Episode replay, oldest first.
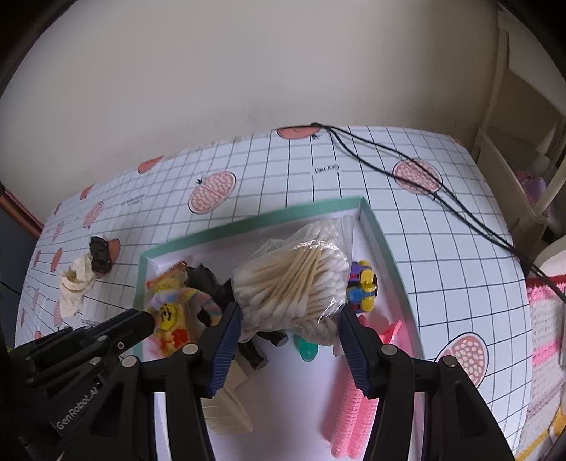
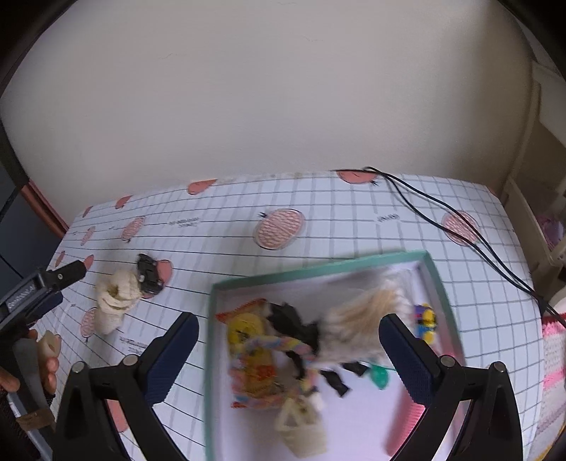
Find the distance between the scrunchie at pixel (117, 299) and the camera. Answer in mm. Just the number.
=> 227
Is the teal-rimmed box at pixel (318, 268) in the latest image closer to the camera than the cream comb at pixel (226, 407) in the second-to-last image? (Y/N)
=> N
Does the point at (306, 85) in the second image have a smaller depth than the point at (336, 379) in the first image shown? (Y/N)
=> N
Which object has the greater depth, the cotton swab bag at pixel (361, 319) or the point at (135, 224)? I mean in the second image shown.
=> point at (135, 224)
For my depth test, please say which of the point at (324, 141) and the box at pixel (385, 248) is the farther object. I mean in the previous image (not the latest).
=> point at (324, 141)
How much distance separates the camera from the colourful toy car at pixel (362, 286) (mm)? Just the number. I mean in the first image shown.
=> 135
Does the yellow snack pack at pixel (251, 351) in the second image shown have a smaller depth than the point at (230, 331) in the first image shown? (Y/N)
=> N
